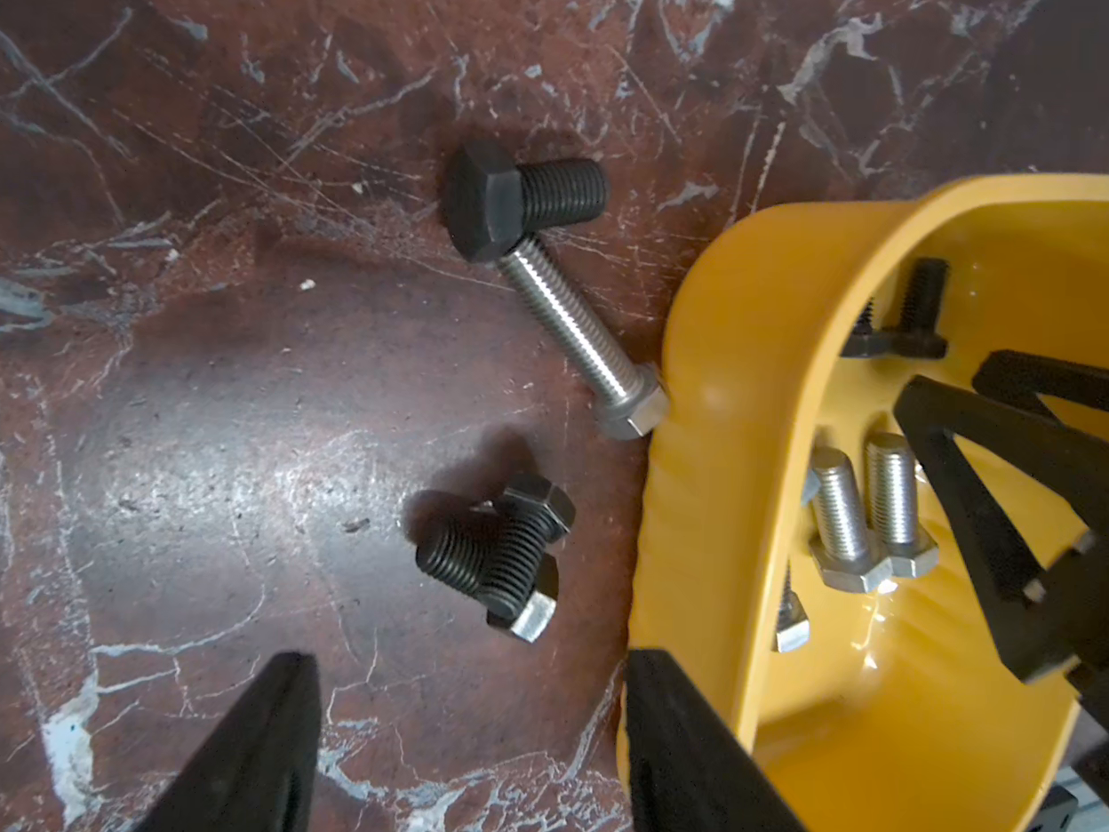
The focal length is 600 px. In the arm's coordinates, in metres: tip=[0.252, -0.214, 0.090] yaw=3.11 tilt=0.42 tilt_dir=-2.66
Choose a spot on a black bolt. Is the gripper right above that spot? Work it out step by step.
Black bolt: at (506, 200)
Spot straight below the gripper: (367, 463)
Gap right in the image ≈ 0.030 m
Gap up in the image ≈ 0.068 m
Image right, in the arm's axes = (cos(yaw), sin(yaw)) = (cos(3.11), sin(3.11)) = (-1.000, 0.032)
Image up, in the arm's axes = (-sin(yaw), cos(yaw)) = (-0.032, -1.000)
Move = gap right × image right + gap up × image up = 0.030 × (-1.000, 0.032) + 0.068 × (-0.032, -1.000) = (-0.032, -0.067) m
Target = tip + move = (0.252, -0.214) + (-0.032, -0.067) = (0.220, -0.281) m
Length of the move = √((-0.032)² + (-0.067)²) = 0.074 m
Lined up (within 0.02 m)? 0.074 ≥ 0.02, so no
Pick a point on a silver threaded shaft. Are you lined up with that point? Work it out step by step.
Silver threaded shaft: at (838, 504)
Spot straight below the gripper: (367, 463)
Gap right in the image ≈ 0.165 m
Gap up in the image ≈ -0.036 m
Image right, in the arm's axes = (cos(yaw), sin(yaw)) = (cos(3.11), sin(3.11)) = (-1.000, 0.032)
Image up, in the arm's axes = (-sin(yaw), cos(yaw)) = (-0.032, -1.000)
Move = gap right × image right + gap up × image up = 0.165 × (-1.000, 0.032) + (-0.036) × (-0.032, -1.000) = (-0.164, 0.041) m
Target = tip + move = (0.252, -0.214) + (-0.164, 0.041) = (0.088, -0.173) m
Length of the move = √((-0.164)² + 0.041²) = 0.169 m
Lined up (within 0.02 m)? 0.169 ≥ 0.02, so no
